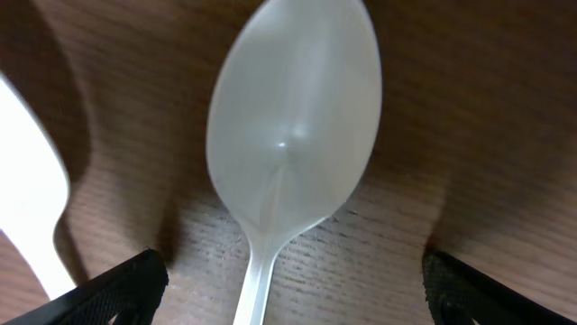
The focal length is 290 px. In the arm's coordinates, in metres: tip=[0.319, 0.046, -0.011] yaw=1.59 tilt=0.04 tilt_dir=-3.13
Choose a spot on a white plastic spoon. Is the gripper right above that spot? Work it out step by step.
White plastic spoon: at (295, 106)
Spot straight below the gripper: (287, 262)
Offset right in the picture ≈ 0.001 m
Offset up in the picture ≈ 0.053 m
Picture right, in the arm's axes = (cos(yaw), sin(yaw)) = (cos(1.59), sin(1.59)) = (-0.019, 1.000)
Picture up, in the arm's axes = (-sin(yaw), cos(yaw)) = (-1.000, -0.019)
Move = offset right × picture right + offset up × picture up = 0.001 × (-0.019, 1.000) + 0.053 × (-1.000, -0.019) = (-0.053, 0.000) m
Target = tip + move = (0.319, 0.046) + (-0.053, 0.000) = (0.266, 0.046) m
Length of the move = √((-0.053)² + 0.000²) = 0.053 m
Lined up (within 0.02 m)? 0.053 ≥ 0.02, so no
